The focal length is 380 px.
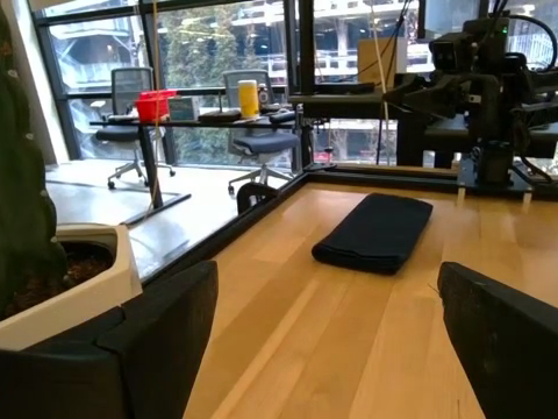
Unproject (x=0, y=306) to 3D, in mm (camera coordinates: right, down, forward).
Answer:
(-144, 50, 200)

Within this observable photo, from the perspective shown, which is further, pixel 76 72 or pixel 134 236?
pixel 76 72

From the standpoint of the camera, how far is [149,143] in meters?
2.91

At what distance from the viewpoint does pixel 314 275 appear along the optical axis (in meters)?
0.45

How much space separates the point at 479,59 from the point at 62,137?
4.85 meters

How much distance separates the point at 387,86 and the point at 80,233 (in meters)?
1.03

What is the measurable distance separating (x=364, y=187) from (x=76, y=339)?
0.71m

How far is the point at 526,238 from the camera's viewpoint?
503 mm

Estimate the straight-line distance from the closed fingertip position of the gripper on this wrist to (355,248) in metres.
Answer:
0.37

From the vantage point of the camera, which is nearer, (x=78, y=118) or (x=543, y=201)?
(x=543, y=201)

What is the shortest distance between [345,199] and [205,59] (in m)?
3.25

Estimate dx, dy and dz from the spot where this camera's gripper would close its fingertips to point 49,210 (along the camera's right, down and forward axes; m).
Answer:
(-0.140, -0.020, 0.101)

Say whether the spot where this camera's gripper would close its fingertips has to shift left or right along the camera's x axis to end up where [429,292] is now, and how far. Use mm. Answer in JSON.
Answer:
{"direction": "right", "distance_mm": 149}

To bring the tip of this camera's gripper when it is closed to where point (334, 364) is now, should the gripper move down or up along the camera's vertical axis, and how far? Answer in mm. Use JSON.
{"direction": "down", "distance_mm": 110}

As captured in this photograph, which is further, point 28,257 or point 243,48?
point 243,48

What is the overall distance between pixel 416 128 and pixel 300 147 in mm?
1283

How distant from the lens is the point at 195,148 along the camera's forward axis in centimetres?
379.1

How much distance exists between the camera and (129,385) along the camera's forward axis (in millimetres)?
63

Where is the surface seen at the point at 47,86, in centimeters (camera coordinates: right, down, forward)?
(-255.3, -135.3, 425.4)

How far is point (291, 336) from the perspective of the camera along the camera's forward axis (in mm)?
348

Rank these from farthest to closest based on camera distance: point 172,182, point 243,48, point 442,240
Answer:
1. point 172,182
2. point 243,48
3. point 442,240

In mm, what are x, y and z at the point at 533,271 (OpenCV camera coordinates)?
(299, 73, 425)

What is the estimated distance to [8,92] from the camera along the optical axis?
0.18 meters

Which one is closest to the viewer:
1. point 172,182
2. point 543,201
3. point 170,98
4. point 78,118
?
point 543,201

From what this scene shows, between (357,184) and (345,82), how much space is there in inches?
22.13

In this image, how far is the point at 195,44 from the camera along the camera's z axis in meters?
3.51

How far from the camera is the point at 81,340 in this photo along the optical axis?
0.209 ft
